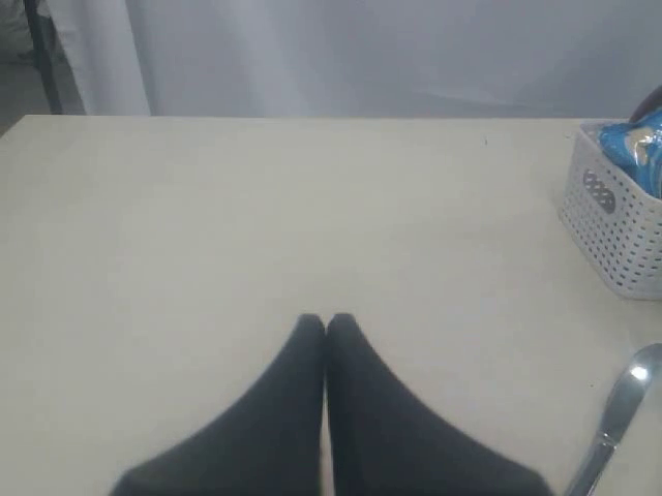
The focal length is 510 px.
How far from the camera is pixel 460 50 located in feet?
2.50

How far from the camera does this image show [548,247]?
18.27 inches

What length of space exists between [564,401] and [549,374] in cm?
2.1

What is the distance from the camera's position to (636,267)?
0.39 metres

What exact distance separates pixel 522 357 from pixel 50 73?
3.210 ft

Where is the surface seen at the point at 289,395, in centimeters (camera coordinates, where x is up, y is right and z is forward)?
(-2.6, -0.6, 7.8)

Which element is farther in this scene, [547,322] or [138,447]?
[547,322]

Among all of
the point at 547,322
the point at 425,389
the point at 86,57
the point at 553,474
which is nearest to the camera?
the point at 553,474

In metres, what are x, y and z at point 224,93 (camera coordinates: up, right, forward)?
(0.203, -0.161, 0.788)

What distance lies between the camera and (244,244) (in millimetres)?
461

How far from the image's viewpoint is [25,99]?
1071 millimetres

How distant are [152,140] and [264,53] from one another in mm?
224

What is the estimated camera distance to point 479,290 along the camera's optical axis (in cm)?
41.4

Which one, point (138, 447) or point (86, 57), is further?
point (86, 57)

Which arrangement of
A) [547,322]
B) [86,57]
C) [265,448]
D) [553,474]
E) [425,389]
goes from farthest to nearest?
[86,57], [547,322], [425,389], [553,474], [265,448]

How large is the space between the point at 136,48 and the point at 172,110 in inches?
3.96

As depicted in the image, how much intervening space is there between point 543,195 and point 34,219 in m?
0.51

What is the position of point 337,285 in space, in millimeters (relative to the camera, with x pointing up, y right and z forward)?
(-50, 7, 416)

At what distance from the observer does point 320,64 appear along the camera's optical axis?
2.512 feet

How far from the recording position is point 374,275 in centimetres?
42.8

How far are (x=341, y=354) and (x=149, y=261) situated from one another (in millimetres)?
378

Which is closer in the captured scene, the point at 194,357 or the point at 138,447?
the point at 138,447

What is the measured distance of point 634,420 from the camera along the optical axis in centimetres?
31.6
